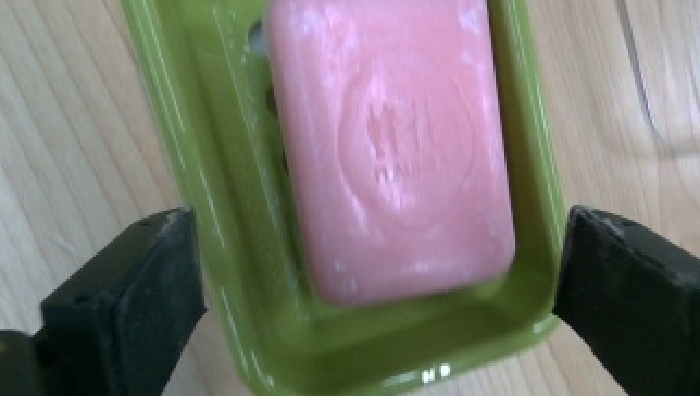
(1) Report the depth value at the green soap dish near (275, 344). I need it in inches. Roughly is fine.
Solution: 5 in.
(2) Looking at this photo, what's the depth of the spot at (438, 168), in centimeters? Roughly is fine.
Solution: 11 cm.
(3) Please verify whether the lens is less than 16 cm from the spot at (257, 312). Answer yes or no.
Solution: Yes.
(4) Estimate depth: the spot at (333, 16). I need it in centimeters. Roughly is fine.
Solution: 11 cm.
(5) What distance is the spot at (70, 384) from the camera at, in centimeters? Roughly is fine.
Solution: 6 cm.
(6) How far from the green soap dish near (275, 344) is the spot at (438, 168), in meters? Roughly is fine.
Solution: 0.06 m.
